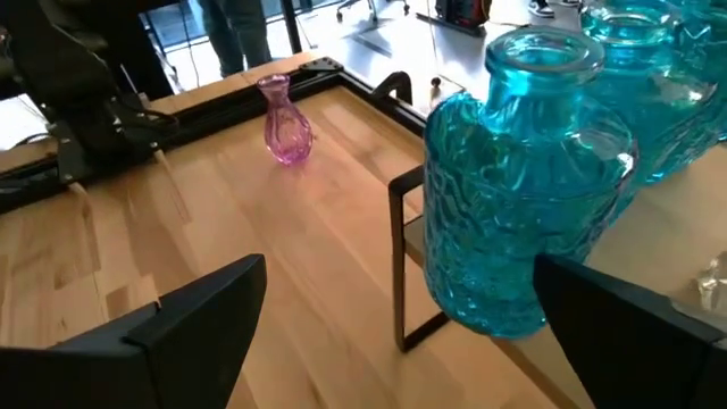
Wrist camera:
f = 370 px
**Question:** Pixel [202, 267] closer than 30 centimetres to the lens?
**Answer:** No

**Question:** Is pixel [50, 153] further back in the scene than pixel [156, 201]?
**Answer:** Yes

**Question:** Taking depth into account, what's the distance between pixel [478, 72] and pixel [486, 32]? I need it in cm. Leave out the unit.
**Answer:** 70.4

**Question:** Looking from the camera, how much further away is pixel [486, 32] than pixel [311, 169]? I need it in cm. Leave out the unit.
**Answer:** 247.7

**Question:** Tell me if pixel [675, 186] is nearer to the camera than 50 centimetres.
**Answer:** Yes

